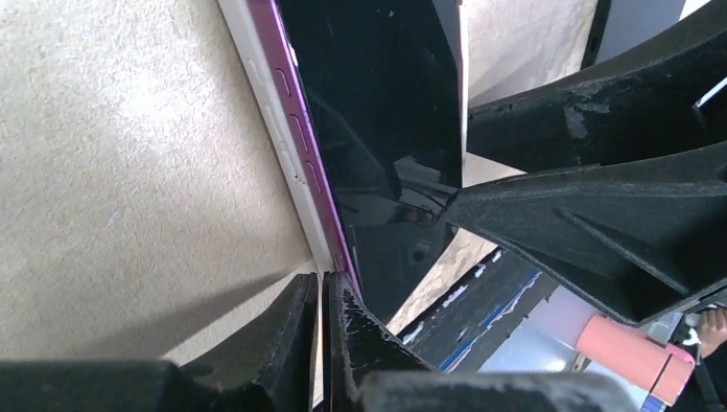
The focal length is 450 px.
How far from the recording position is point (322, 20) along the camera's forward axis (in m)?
0.109

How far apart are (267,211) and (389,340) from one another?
0.064 meters

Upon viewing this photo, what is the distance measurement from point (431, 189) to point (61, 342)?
122mm

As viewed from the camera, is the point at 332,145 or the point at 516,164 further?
the point at 516,164

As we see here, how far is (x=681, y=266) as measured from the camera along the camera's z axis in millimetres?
149

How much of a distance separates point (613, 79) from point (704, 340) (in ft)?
4.529

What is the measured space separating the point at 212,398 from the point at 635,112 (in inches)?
7.22

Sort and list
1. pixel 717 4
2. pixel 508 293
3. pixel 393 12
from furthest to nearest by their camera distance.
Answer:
pixel 508 293 → pixel 717 4 → pixel 393 12

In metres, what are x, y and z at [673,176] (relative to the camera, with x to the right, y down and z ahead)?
(0.087, -0.008, 0.128)

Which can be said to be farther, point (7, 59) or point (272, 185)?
point (272, 185)

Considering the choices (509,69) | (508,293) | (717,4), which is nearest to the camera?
(717,4)

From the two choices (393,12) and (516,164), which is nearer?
(393,12)

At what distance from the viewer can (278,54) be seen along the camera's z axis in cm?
10.4

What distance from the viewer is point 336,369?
0.069 metres

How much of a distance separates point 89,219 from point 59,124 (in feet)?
0.073

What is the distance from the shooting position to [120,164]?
0.097 metres

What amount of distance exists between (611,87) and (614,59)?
0.042 feet

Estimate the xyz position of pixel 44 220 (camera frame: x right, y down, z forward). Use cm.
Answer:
(-6.7, 0.3, 9.0)

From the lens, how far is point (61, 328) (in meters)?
0.102

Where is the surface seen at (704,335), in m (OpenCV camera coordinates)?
(0.900, 0.341, 1.211)

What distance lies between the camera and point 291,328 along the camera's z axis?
93mm

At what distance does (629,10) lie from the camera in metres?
0.273

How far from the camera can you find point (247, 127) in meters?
0.118
